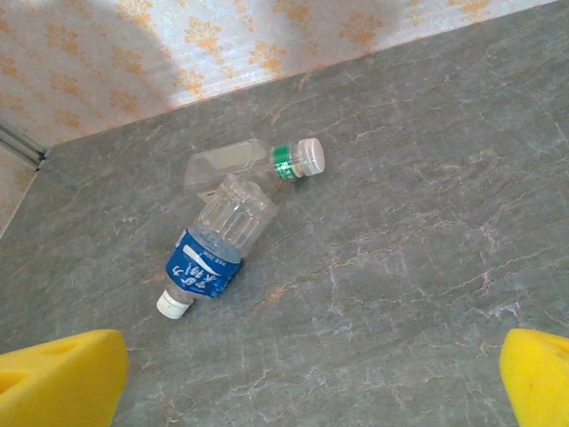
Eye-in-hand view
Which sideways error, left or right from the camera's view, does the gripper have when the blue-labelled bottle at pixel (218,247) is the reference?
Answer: right
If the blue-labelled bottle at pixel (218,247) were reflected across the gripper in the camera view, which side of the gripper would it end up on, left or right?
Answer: right
